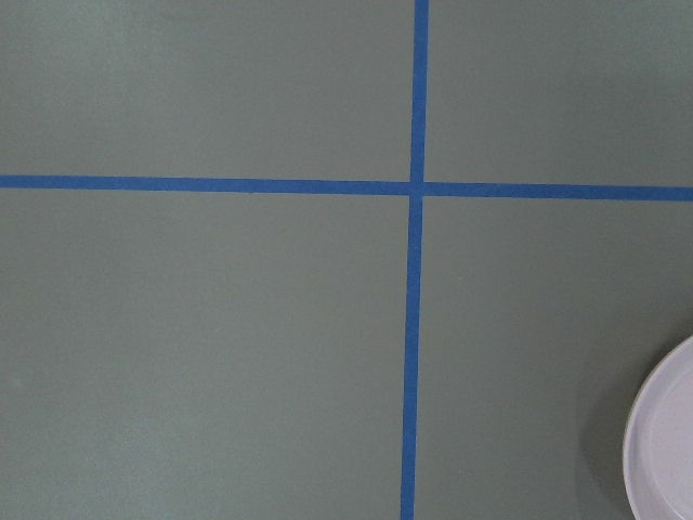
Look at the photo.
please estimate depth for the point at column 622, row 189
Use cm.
35.8 centimeters
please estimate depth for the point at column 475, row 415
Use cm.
37.0 centimeters
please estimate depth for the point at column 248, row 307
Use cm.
37.8 centimeters
